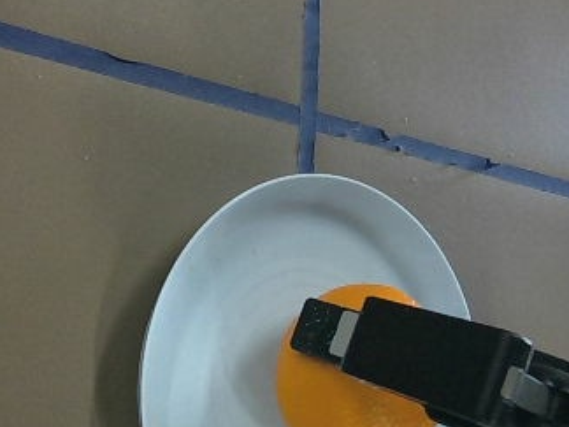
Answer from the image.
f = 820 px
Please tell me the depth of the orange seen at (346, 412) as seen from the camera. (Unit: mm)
336 mm
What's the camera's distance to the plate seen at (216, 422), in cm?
34.5 cm
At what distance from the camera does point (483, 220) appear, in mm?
464 mm
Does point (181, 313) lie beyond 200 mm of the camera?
yes
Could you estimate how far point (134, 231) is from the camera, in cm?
33.7 cm
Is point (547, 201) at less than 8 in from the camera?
no
